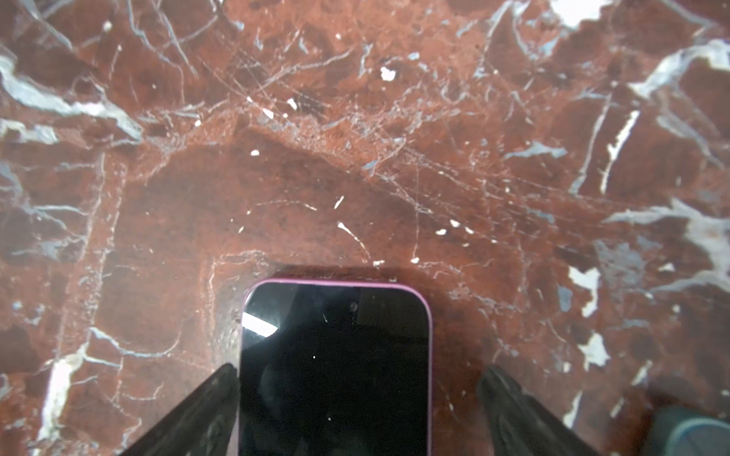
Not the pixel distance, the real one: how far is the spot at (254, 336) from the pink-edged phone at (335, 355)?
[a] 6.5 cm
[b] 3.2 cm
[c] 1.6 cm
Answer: [b] 3.2 cm
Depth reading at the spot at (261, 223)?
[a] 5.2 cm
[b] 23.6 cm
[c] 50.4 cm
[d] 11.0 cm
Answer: [d] 11.0 cm
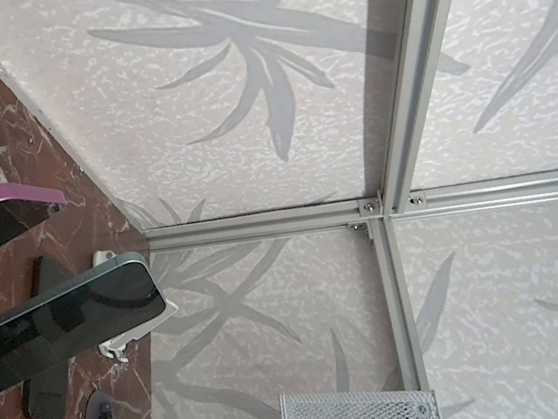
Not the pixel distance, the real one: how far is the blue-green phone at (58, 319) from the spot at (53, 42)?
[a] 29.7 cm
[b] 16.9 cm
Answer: [a] 29.7 cm
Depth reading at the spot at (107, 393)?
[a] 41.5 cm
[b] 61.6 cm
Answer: [b] 61.6 cm
